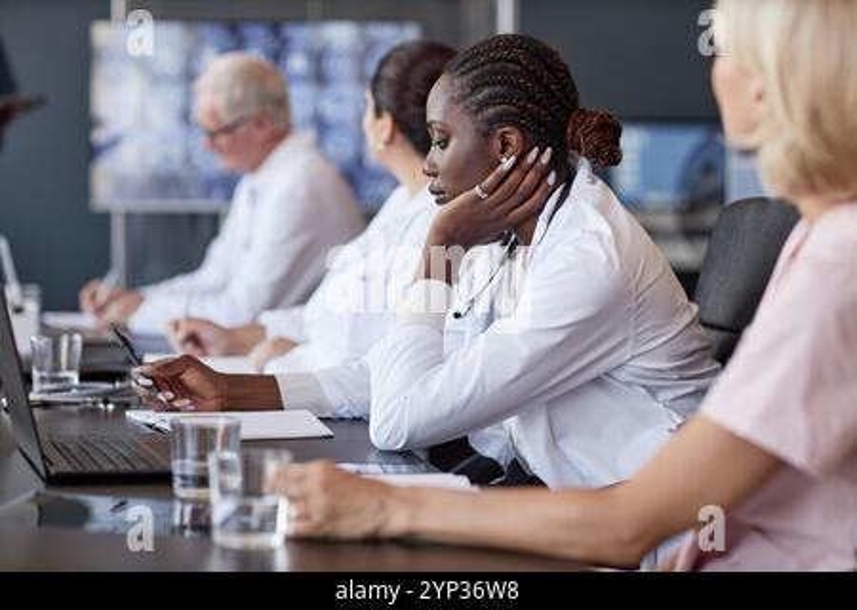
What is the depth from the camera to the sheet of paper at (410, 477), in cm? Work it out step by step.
Opposite edges: (344, 470), (467, 477)
Actual span across the view ≈ 12.4 cm
Span in the image = √((467 - 344)² + (477 - 470)²) = 123 px
Focal length ≈ 3530 px
Depth = focal length · actual span / span in the image = 3530 · 12.4 / 123 = 355.9 cm
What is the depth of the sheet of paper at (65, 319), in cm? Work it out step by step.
Opposite edges: (41, 320), (96, 321)
Actual span across the view ≈ 11.4 cm
Span in the image = √((96 - 41)² + (321 - 320)²) = 55 px
Depth = focal length · actual span / span in the image = 3530 · 11.4 / 55 = 731.7 cm
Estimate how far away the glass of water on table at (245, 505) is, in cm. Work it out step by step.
Opposite edges: (250, 449), (250, 550)
Actual span across the view ≈ 9.4 cm
Span in the image = 550 - 449 = 101 px
Depth = focal length · actual span / span in the image = 3530 · 9.4 / 101 = 328.5 cm
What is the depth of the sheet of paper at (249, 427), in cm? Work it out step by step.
Opposite edges: (133, 421), (323, 423)
Actual span across the view ≈ 22.2 cm
Span in the image = √((323 - 133)² + (423 - 421)²) = 190 px
Depth = focal length · actual span / span in the image = 3530 · 22.2 / 190 = 412.5 cm
